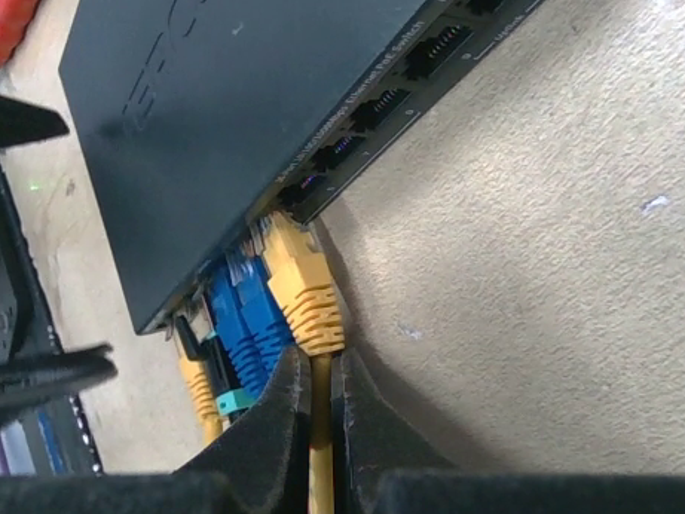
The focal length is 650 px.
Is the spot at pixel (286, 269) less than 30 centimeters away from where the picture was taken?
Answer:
Yes
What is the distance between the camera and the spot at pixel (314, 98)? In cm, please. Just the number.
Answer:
11.8
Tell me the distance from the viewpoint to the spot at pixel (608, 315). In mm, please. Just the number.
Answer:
104
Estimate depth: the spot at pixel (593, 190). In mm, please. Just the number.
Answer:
104
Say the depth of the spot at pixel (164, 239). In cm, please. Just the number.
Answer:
17.0
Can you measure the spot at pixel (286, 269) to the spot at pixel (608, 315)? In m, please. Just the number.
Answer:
0.069
